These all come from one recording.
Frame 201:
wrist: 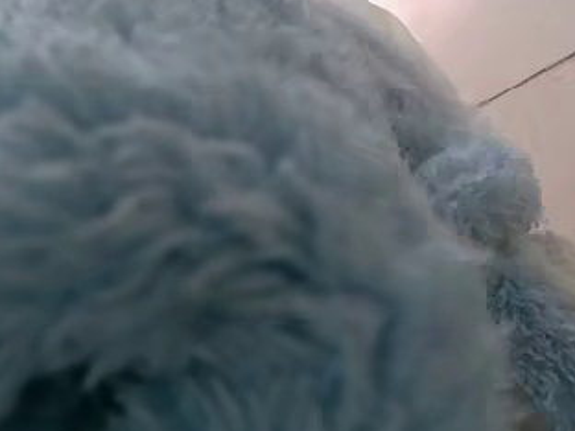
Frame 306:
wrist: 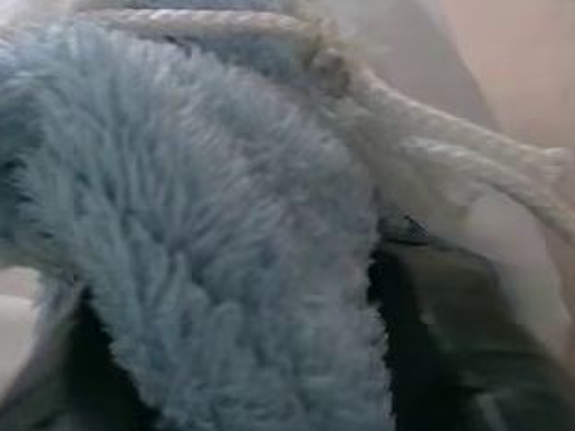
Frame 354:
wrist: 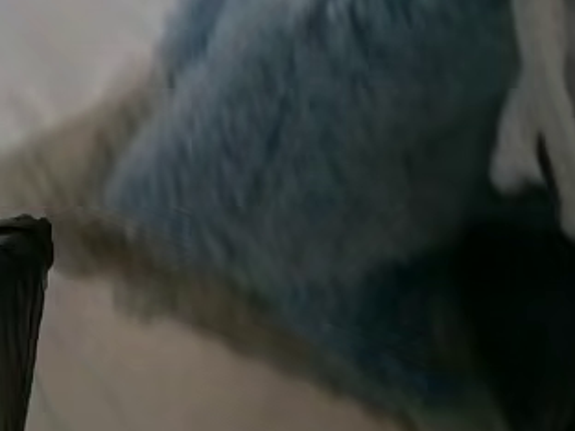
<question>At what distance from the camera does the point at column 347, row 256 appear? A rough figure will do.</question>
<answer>8 cm</answer>
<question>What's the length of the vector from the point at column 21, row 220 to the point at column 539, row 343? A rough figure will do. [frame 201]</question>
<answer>7 cm</answer>
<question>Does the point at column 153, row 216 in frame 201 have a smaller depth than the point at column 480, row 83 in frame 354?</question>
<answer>Yes</answer>
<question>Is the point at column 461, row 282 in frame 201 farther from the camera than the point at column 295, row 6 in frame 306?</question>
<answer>No</answer>
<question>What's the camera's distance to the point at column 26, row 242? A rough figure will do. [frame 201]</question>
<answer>5 cm</answer>
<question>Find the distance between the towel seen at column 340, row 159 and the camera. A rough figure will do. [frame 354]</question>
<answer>7 cm</answer>
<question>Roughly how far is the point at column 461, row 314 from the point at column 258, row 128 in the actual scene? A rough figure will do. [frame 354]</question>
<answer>3 cm</answer>
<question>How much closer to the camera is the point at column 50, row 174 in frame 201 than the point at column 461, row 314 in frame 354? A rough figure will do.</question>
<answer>4 cm</answer>
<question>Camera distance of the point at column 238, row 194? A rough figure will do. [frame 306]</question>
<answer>6 cm</answer>
